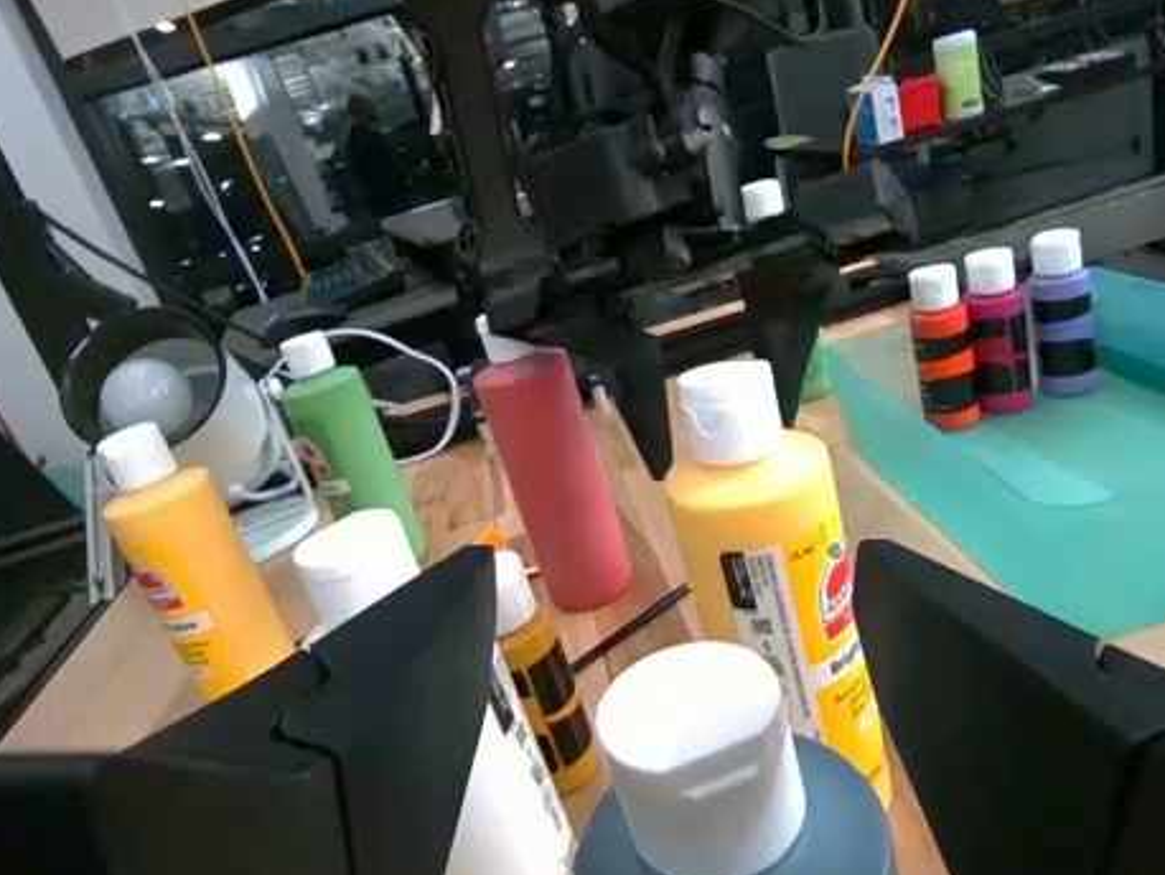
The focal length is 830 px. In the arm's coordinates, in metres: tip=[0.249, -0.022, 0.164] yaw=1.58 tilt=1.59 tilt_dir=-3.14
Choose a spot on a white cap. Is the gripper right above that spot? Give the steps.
White cap: at (693, 731)
Spot straight below the gripper: (751, 771)
Error right in the picture: about -0.007 m
Error up in the picture: about 0.005 m
Picture right, in the arm's axes = (cos(yaw), sin(yaw)) = (cos(1.58), sin(1.58)) = (-0.009, 1.000)
Picture up, in the arm's axes = (-sin(yaw), cos(yaw)) = (-1.000, -0.009)
Move = error right * picture right + error up * picture up = -0.007 * (-0.009, 1.000) + 0.005 * (-1.000, -0.009) = (-0.005, -0.007) m
Goal = tip + move = (0.249, -0.022) + (-0.005, -0.007) = (0.244, -0.029) m
Distance to move = sqrt((-0.005)^2 + (-0.007)^2) = 0.009 m
Lined up (within 0.02 m)? 0.009 < 0.02, so yes
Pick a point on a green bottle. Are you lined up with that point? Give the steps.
Green bottle: at (326, 403)
Spot straight below the gripper: (751, 771)
Error right in the picture: about -0.205 m
Error up in the picture: about 0.379 m
Picture right, in the arm's axes = (cos(yaw), sin(yaw)) = (cos(1.58), sin(1.58)) = (-0.009, 1.000)
Picture up, in the arm's axes = (-sin(yaw), cos(yaw)) = (-1.000, -0.009)
Move = error right * picture right + error up * picture up = -0.205 * (-0.009, 1.000) + 0.379 * (-1.000, -0.009) = (-0.377, -0.208) m
Goal = tip + move = (0.249, -0.022) + (-0.377, -0.208) = (-0.128, -0.230) m
Distance to move = sqrt((-0.377)^2 + (-0.208)^2) = 0.431 m
Lined up (within 0.02 m)? 0.431 >= 0.02, so no
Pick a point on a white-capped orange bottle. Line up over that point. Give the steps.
White-capped orange bottle: at (197, 578)
Spot straight below the gripper: (751, 771)
Error right in the picture: about -0.237 m
Error up in the picture: about 0.242 m
Picture right, in the arm's axes = (cos(yaw), sin(yaw)) = (cos(1.58), sin(1.58)) = (-0.009, 1.000)
Picture up, in the arm's axes = (-sin(yaw), cos(yaw)) = (-1.000, -0.009)
Move = error right * picture right + error up * picture up = -0.237 * (-0.009, 1.000) + 0.242 * (-1.000, -0.009) = (-0.240, -0.239) m
Goal = tip + move = (0.249, -0.022) + (-0.240, -0.239) = (0.009, -0.261) m
Distance to move = sqrt((-0.240)^2 + (-0.239)^2) = 0.339 m
Lined up to begin with (within 0.02 m)? 0.339 >= 0.02, so no
